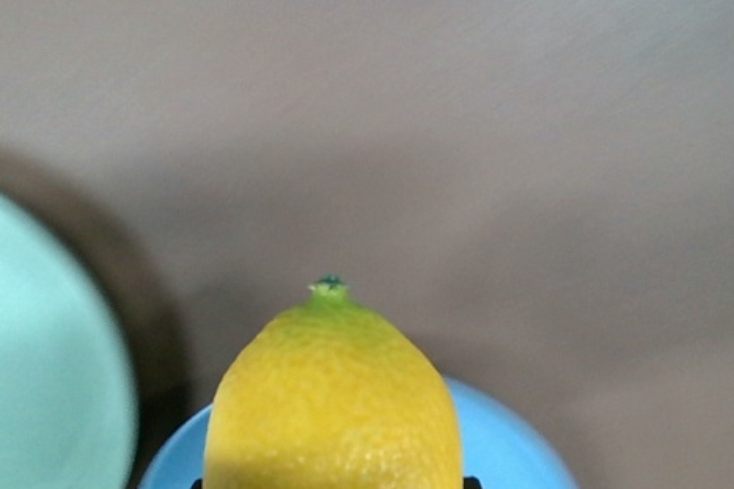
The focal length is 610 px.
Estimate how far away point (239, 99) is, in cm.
23.4
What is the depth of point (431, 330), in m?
0.255
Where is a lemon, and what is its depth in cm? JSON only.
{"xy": [333, 453], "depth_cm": 11.4}
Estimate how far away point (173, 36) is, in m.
0.229
